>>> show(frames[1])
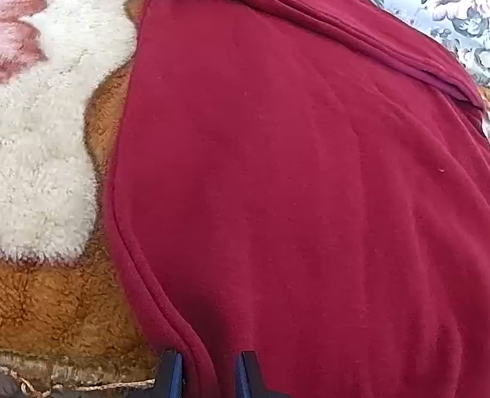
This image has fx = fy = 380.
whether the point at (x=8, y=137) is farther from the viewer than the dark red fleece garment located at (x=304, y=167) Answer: no
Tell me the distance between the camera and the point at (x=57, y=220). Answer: The camera sees the point at (x=57, y=220) at a depth of 141 mm.
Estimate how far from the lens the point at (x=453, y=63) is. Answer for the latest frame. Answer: The distance between the camera and the point at (x=453, y=63) comes out to 382 mm.
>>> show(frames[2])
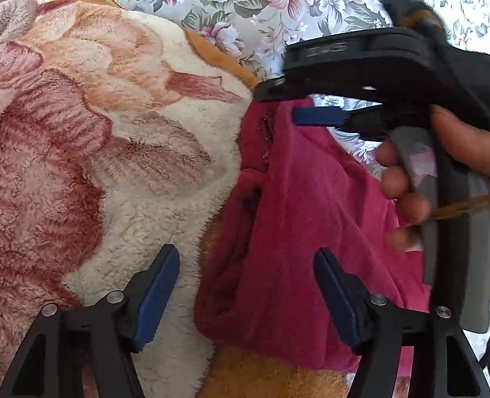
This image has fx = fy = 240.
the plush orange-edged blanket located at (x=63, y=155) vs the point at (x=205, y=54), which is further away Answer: Between the point at (x=205, y=54) and the plush orange-edged blanket located at (x=63, y=155), the one that lies farther from the camera is the point at (x=205, y=54).
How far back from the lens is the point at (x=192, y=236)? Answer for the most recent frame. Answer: Measured from the camera, the point at (x=192, y=236) is 133 mm away.
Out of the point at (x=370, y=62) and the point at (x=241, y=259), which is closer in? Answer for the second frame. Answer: Of the point at (x=241, y=259) and the point at (x=370, y=62), the one nearer the lens is the point at (x=370, y=62).
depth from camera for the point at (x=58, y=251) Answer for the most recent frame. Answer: Along the camera's viewing axis, the point at (x=58, y=251) is 81 mm out.
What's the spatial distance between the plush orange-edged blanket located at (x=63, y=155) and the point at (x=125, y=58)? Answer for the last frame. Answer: The distance separating the plush orange-edged blanket located at (x=63, y=155) and the point at (x=125, y=58) is roughly 113 mm.
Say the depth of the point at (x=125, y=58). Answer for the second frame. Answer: The scene depth at the point at (x=125, y=58) is 161 mm.
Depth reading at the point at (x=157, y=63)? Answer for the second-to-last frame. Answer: The point at (x=157, y=63) is at a depth of 201 mm.
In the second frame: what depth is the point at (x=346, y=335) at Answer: The point at (x=346, y=335) sits 69 mm from the camera.
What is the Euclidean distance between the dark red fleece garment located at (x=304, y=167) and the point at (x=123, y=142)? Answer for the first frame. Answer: The distance of the dark red fleece garment located at (x=304, y=167) from the point at (x=123, y=142) is about 93 mm.
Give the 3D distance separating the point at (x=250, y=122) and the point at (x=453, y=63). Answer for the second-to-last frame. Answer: The actual distance between the point at (x=250, y=122) and the point at (x=453, y=63) is close to 328 mm.
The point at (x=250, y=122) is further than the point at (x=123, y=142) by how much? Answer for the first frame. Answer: The front-to-back separation from the point at (x=123, y=142) back to the point at (x=250, y=122) is 36 mm.
